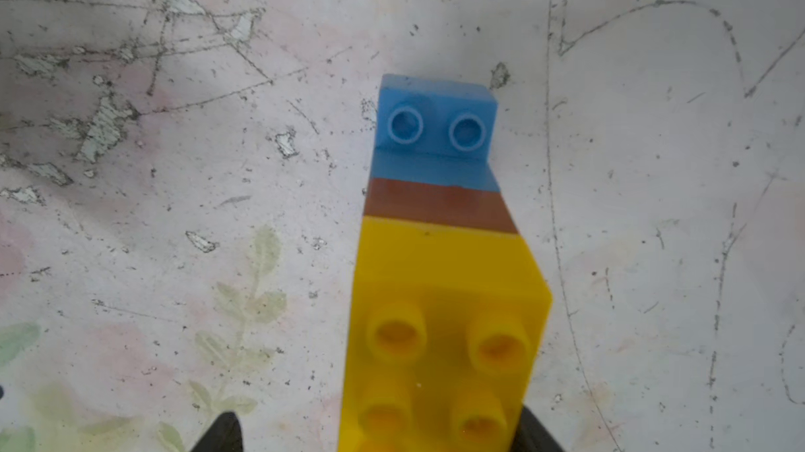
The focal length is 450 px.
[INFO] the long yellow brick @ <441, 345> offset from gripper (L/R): right 1.2 cm
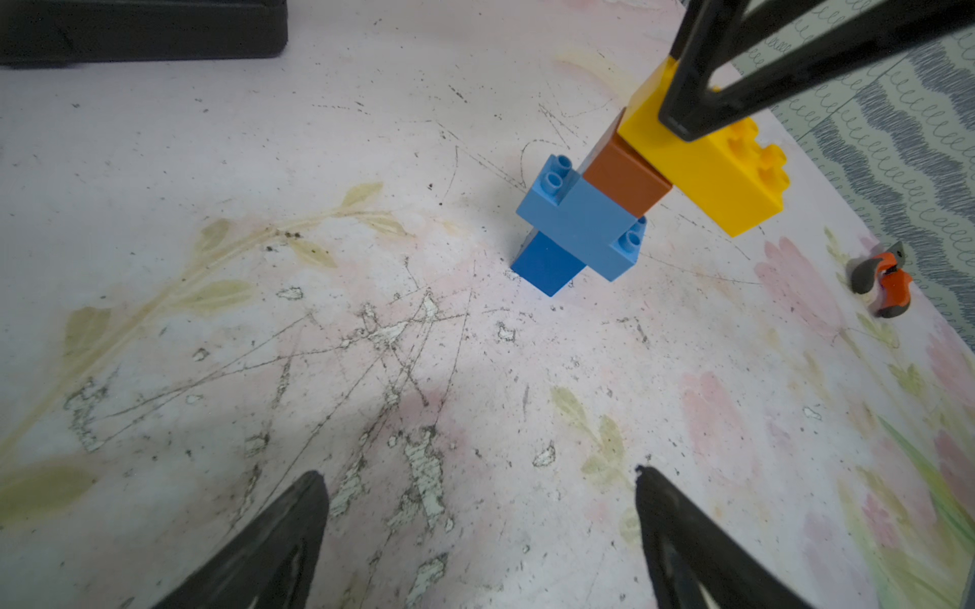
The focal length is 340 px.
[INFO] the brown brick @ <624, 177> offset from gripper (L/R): right 6.0 cm
